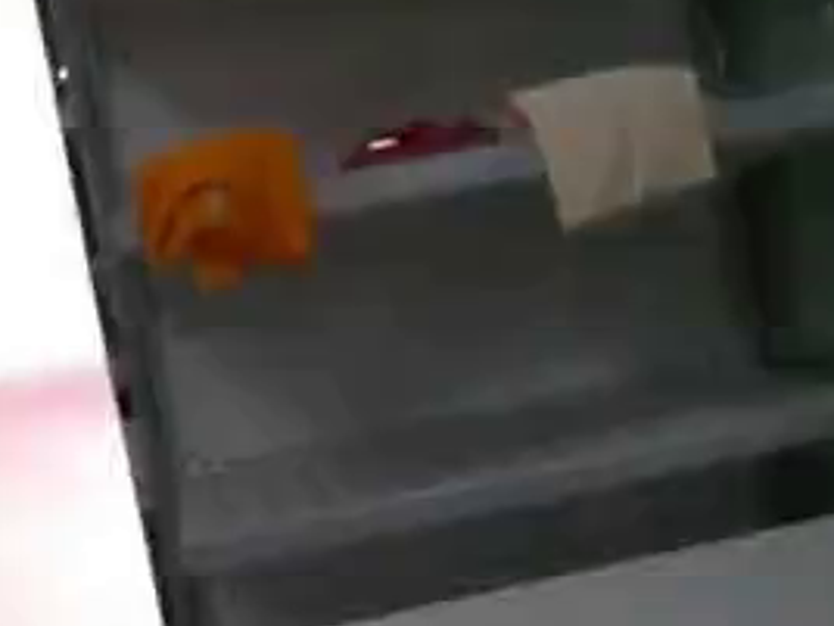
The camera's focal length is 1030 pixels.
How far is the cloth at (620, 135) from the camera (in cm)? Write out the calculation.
Physical size: about 19.6 cm
Opposite edges: (545, 161), (704, 108)
Apparent size = sqrt((704 - 545)^2 + (161 - 108)^2) = 168 px
Distance from the camera = focal length * physical size / apparent size = 1030 * 19.6 / 168 = 120.2 cm
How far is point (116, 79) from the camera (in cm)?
146.6
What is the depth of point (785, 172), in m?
1.427
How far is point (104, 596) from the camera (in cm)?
175.5
